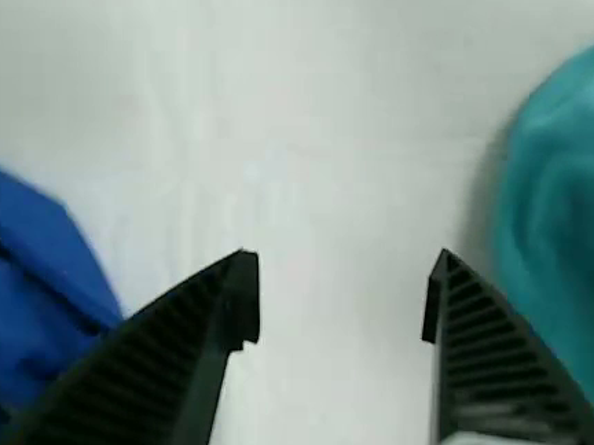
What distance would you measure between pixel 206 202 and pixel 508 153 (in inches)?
5.06

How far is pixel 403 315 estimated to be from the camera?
0.891 ft

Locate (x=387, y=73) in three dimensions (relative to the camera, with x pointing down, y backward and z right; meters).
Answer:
(-0.062, -0.254, 0.037)

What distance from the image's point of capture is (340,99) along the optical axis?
25.8 centimetres

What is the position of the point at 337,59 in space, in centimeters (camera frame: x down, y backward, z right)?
(-6.8, -25.5, 1.7)

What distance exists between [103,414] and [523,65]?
219 millimetres

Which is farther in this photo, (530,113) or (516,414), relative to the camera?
(530,113)

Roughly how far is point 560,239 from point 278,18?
0.148 metres

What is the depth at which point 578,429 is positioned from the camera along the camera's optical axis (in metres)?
0.084

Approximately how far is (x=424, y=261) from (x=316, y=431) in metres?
0.090

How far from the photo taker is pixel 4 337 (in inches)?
9.22

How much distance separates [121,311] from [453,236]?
14.8 cm

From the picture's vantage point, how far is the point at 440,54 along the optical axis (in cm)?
25.1

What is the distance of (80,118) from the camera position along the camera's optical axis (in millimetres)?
268

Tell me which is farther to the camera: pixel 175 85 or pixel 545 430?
pixel 175 85

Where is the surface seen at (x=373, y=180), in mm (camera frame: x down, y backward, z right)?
(-18, -262, 32)

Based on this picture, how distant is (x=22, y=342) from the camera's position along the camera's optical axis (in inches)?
9.35

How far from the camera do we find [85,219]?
27.5 cm

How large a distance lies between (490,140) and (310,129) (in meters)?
0.074

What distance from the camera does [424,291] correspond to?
26.9 cm
